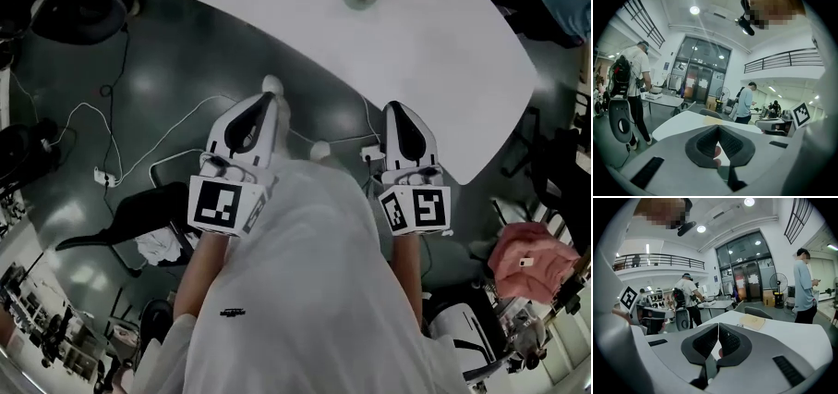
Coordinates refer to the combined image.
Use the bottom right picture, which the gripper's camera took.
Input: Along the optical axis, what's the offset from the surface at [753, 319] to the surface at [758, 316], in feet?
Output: Roughly 0.4ft farther from the camera.
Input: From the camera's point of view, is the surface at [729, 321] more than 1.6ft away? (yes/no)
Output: yes
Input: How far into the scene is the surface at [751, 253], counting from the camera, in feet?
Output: The surface at [751, 253] sits about 9.0ft away.
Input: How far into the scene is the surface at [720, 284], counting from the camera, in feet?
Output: Estimated at 13.5ft.
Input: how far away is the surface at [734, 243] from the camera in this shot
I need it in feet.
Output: The depth is 10.5ft.
